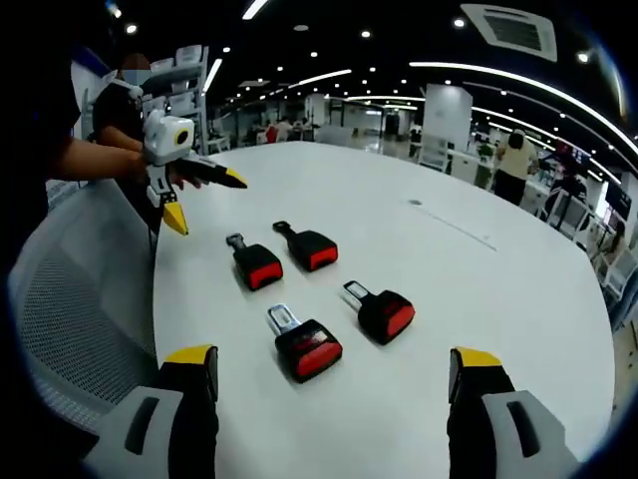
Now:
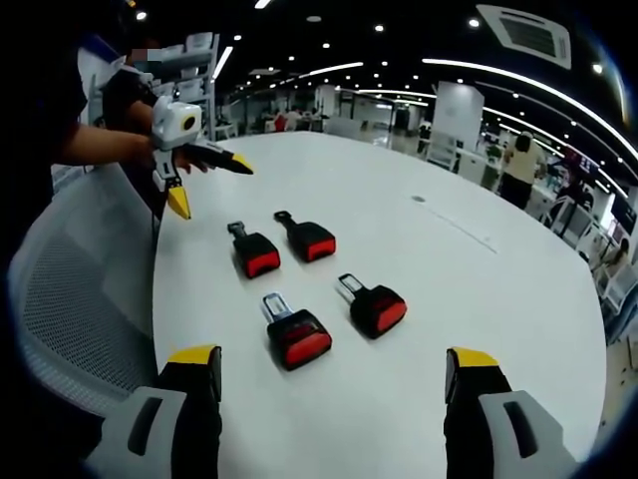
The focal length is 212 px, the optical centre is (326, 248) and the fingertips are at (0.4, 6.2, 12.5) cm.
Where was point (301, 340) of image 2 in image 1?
[311, 351]
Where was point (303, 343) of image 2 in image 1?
[313, 354]
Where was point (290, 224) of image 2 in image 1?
[290, 233]
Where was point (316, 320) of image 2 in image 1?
[325, 330]
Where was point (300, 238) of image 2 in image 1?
[301, 247]
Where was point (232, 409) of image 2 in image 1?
[236, 417]
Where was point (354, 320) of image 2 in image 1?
[362, 327]
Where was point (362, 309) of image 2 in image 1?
[370, 316]
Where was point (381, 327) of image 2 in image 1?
[391, 332]
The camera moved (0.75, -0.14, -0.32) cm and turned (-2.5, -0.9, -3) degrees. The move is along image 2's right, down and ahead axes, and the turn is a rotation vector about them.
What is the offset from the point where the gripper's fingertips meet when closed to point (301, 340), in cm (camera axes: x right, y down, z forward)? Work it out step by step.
Same point in image 1: (311, 351)
Lens distortion: small
Without the rotation = (311, 351) rotated by (2.5, 0.9, 3) degrees = (310, 339)
Shift in x = 310 − 301 = 9 px, too small to triangulate
Depth ≈ 17.6 cm
Right of the camera ≈ -2.2 cm
Down from the camera ≈ 8.2 cm
Offset = (right, down, depth) − fingertips = (-2.2, 8.2, 17.6) − (0.4, 6.2, 12.5) = (-2.6, 2.0, 5.1) cm
Between the fingers? no
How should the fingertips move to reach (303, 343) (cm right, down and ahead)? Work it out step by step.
Same point in image 1: (313, 354)
Lens distortion: small
Without the rotation = (313, 354) rotated by (2.5, 0.9, 3) degrees = (311, 342)
Shift in x = 311 − 303 = 8 px, too small to triangulate
Depth ≈ 17.5 cm
Right of the camera ≈ -2.0 cm
Down from the camera ≈ 8.5 cm
Offset = (right, down, depth) − fingertips = (-2.0, 8.5, 17.5) − (0.4, 6.2, 12.5) = (-2.4, 2.3, 5.0) cm
Between the fingers? no
